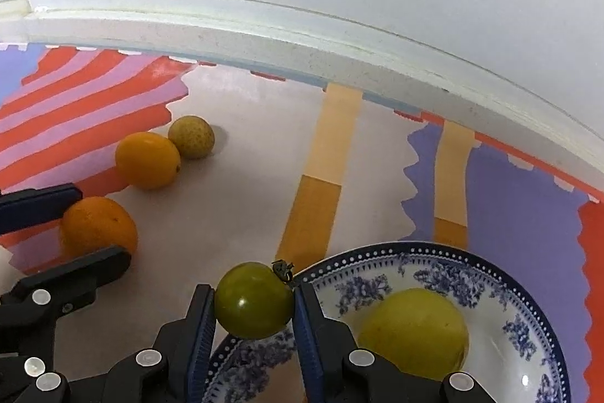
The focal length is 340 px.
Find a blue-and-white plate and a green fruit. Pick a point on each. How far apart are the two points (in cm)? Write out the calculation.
Blue-and-white plate: pixel (253, 398), depth ≈ 12.8 cm
Green fruit: pixel (253, 304), depth ≈ 10.9 cm
Offset in the image plane ≈ 5.0 cm
Depth offset = 12.8 - 10.9 = 1.9 cm
Straight-line distance = √(offset in the image plane² + depth offset²) = √(5.0² + 1.9²) = 5.3 cm
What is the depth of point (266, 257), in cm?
17.4
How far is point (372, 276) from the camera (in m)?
0.157
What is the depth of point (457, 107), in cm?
19.8
